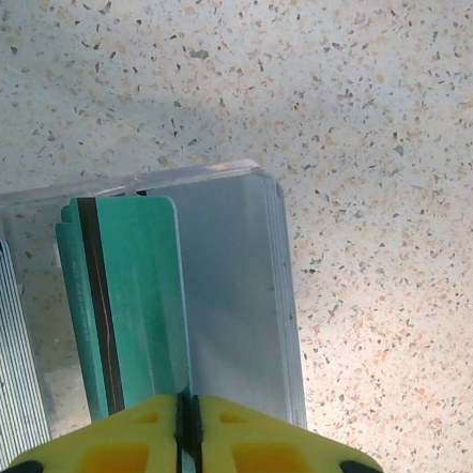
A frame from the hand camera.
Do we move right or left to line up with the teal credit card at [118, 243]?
left
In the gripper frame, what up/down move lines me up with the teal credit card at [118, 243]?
up by 0.034 m
